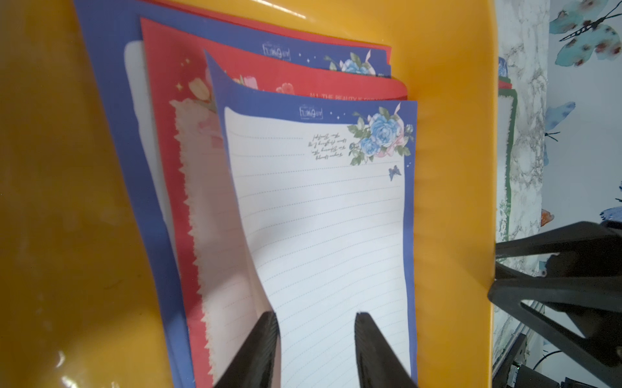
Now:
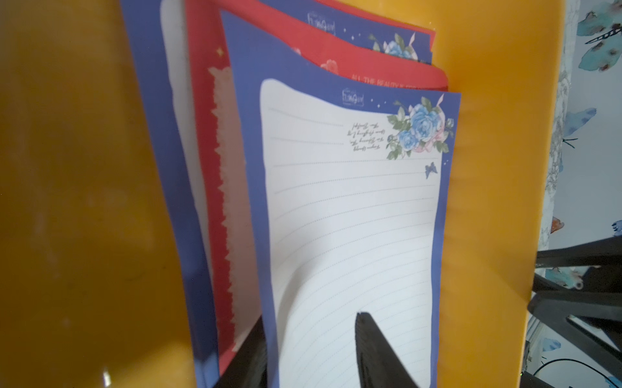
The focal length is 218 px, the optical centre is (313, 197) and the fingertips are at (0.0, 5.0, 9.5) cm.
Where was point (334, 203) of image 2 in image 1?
[300, 208]
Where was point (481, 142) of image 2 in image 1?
[437, 145]
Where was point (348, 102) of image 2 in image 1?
[307, 117]
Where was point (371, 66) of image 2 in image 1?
[327, 84]
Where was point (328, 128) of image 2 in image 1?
[287, 142]
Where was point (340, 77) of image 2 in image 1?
[297, 96]
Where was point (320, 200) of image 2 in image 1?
[286, 205]
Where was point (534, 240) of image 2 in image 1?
[492, 233]
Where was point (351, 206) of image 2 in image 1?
[315, 211]
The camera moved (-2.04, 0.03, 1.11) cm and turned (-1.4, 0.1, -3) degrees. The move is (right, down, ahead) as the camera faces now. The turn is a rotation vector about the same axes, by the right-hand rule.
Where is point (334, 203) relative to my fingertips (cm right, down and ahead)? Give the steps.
Match in image 1: (300, 208)
Lens distortion: small
Corrected for the turn = (300, 208) rotated by (1.4, -0.1, 3) degrees = (299, 202)
Disparity in x = 299 - 334 = -35 px
Pixels from centre = 299 - 313 = -14 px
Depth = (focal length * move right - pixels from centre * move ahead) / disparity = (218 * (-2.04) - (-14) * 1.11) / (-35) = (-444.72 - (-15.54)) / (-35) = -429.18 / (-35) = 12.3 cm
Right of the camera = (x - centre x) * depth / focal length = (334 - 313) * 12.3 / 218 = 1.2 cm
Down from the camera = (y - centre y) * depth / focal length = (203 - 197) * 12.3 / 218 = 0.3 cm
From the fingertips = (right, down, depth) - fingertips = (1.2, 0.3, 12.3) - (0.0, 5.0, 9.5) = (1.2, -4.7, 2.8) cm
Would the fingertips close on that exact spot? no
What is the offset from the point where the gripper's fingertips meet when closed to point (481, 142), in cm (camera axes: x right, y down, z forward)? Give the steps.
Match in image 1: (437, 145)
Lens distortion: small
Corrected for the turn = (437, 145) rotated by (1.4, -0.1, 3) degrees = (440, 146)
Disparity in x = 440 - 481 = -41 px
Pixels from centre = 440 - 313 = 127 px
Depth = (focal length * move right - pixels from centre * move ahead) / disparity = (218 * (-2.04) - 127 * 1.11) / (-41) = (-444.72 - 140.97) / (-41) = -585.69 / (-41) = 14.3 cm
Right of the camera ≈ 11.0 cm
Down from the camera ≈ -3.4 cm
From the fingertips = (right, down, depth) - fingertips = (11.0, -3.4, 14.3) - (0.0, 5.0, 9.5) = (11.0, -8.4, 4.8) cm
Would the fingertips close on that exact spot? no
